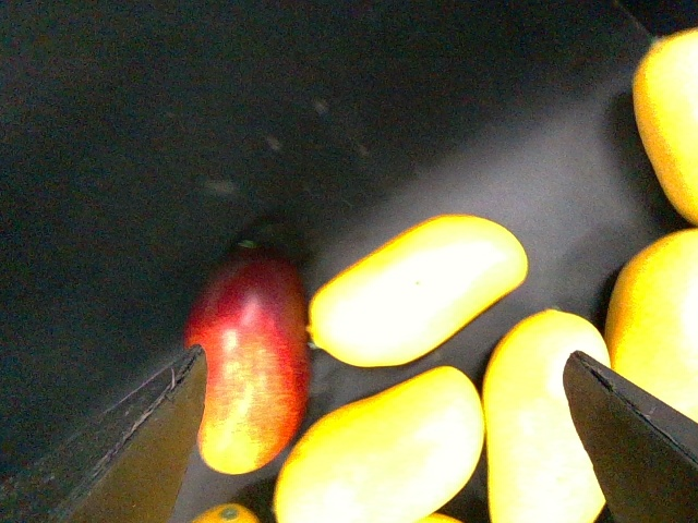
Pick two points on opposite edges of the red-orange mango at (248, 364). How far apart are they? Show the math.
True span ≈ 11.9 cm
Opposite edges: (239, 248), (257, 468)
Apparent span = √((257 − 239)² + (468 − 248)²) = 221 px
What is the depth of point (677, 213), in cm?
26.4
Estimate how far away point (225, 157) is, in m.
0.279
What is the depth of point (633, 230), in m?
0.263
